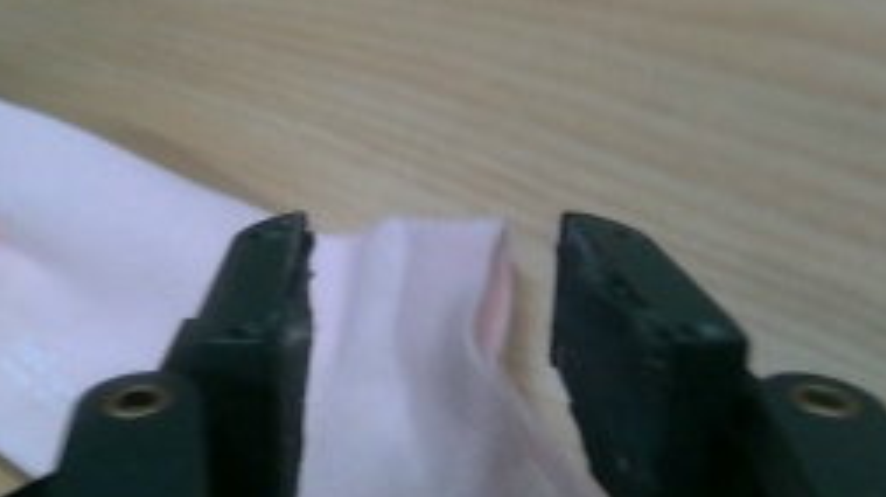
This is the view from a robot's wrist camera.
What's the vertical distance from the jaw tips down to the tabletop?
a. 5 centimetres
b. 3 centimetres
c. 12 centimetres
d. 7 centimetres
a.

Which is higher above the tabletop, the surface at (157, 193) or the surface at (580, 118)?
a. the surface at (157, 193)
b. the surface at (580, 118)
a.

